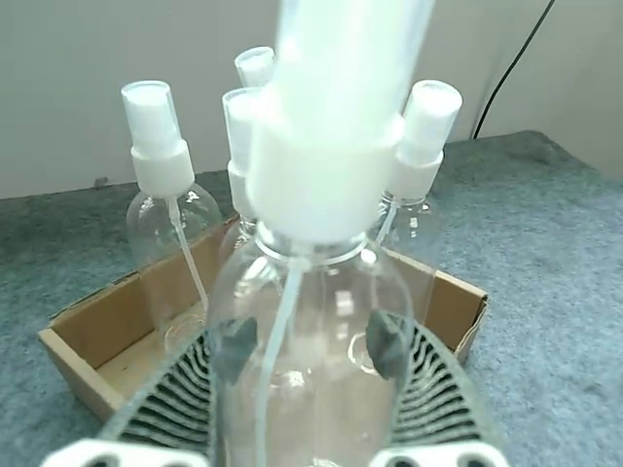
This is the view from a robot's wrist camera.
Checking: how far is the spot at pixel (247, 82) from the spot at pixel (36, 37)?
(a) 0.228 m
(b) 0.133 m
(a) 0.228 m

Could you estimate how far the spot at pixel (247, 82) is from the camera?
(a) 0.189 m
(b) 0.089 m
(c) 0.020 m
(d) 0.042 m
(a) 0.189 m

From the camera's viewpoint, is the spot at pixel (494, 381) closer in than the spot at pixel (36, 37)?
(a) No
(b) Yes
(b) Yes

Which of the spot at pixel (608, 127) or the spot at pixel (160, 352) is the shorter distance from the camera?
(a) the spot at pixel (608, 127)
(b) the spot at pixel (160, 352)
(b) the spot at pixel (160, 352)

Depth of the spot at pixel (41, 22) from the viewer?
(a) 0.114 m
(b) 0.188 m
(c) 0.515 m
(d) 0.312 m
(d) 0.312 m

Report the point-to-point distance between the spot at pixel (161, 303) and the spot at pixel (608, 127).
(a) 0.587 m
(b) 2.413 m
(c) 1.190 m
(a) 0.587 m

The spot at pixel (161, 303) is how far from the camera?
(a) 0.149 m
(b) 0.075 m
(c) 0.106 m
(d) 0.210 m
(d) 0.210 m

